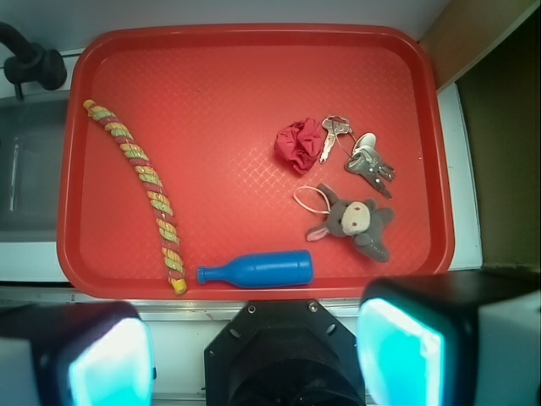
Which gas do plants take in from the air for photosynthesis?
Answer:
Carbon dioxide
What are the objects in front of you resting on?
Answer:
They are resting on a red plastic tray.
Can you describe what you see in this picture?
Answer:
Several small items, including a twisted striped stick, a blue bottle shape, a grey plush animal and a key, are spread out under my gripper.
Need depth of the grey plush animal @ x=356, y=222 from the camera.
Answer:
26.6cm
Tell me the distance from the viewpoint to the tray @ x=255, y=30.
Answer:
30.1cm
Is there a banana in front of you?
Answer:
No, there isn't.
